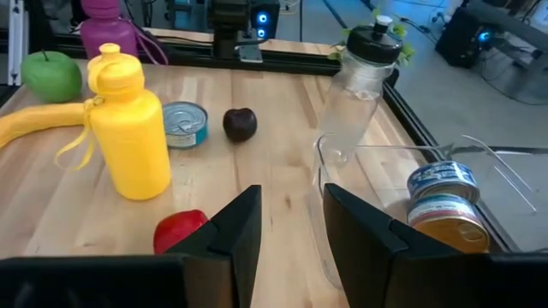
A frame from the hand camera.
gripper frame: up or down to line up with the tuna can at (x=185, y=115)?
down
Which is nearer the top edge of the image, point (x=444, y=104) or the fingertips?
point (x=444, y=104)
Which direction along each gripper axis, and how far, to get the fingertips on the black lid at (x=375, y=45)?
right: 111 millimetres, up: 58 millimetres, forward: 257 millimetres
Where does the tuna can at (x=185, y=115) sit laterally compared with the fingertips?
left: 152 millimetres
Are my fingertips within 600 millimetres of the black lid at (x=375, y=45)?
yes
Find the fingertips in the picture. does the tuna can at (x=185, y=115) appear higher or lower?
higher
